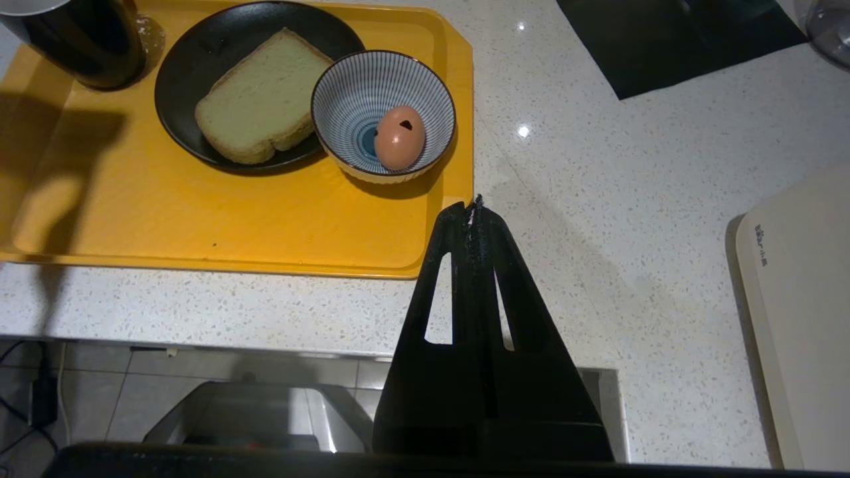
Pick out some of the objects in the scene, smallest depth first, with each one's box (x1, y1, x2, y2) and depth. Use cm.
- white kitchen appliance: [736, 163, 850, 471]; 31.4 cm
- brown egg: [375, 106, 425, 171]; 33.8 cm
- striped ceramic bowl: [311, 50, 456, 184]; 35.9 cm
- black cup: [0, 0, 145, 90]; 37.2 cm
- bread slice: [195, 29, 332, 164]; 38.4 cm
- yellow tray: [0, 0, 473, 278]; 38.8 cm
- black plate: [154, 1, 364, 172]; 42.9 cm
- black flat mat: [557, 0, 808, 100]; 47.3 cm

